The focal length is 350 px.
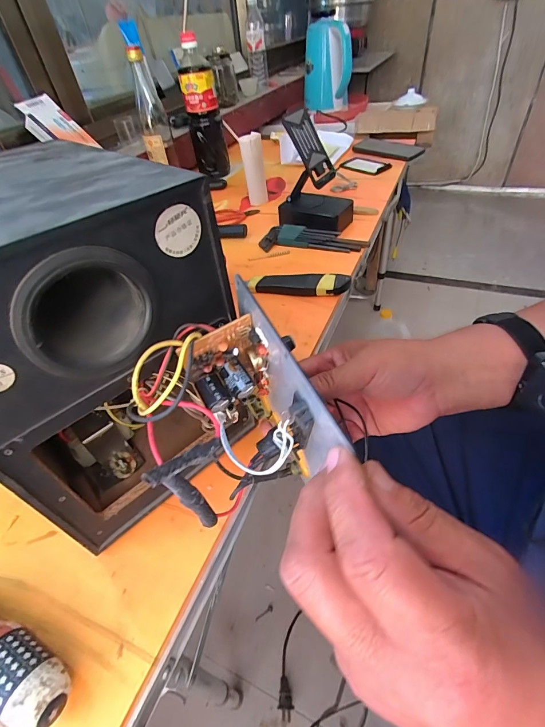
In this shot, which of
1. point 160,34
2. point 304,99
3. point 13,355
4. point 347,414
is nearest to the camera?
point 13,355

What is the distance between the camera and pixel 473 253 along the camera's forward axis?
1456 millimetres

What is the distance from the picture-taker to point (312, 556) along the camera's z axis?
132 mm

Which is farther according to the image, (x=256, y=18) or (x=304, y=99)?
(x=304, y=99)

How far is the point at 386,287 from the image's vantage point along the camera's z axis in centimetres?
137.7

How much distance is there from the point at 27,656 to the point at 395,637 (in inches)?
8.34

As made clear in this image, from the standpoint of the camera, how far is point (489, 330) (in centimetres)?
27.6

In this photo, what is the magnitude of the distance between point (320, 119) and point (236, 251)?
852 millimetres

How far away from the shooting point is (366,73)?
1.272 metres

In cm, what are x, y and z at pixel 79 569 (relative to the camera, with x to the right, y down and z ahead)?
(-14.2, 15.2, 25.6)

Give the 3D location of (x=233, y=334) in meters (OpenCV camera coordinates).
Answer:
(-0.022, -0.017, 0.202)

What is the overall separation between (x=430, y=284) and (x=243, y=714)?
1347 mm

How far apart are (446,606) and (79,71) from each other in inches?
53.84

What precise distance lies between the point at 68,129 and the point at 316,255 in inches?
21.62

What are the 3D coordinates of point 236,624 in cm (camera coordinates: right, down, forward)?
(-6.8, 49.9, 66.2)

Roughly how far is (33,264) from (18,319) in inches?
1.00

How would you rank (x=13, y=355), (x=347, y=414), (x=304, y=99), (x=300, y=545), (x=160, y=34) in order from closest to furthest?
(x=300, y=545), (x=13, y=355), (x=347, y=414), (x=160, y=34), (x=304, y=99)

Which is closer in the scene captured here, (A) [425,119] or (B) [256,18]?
(A) [425,119]

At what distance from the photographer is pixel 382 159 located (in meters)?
0.822

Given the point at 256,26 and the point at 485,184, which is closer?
the point at 256,26

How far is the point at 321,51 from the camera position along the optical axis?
1104 mm

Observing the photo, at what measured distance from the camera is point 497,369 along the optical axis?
265 millimetres

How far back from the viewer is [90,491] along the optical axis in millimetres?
282
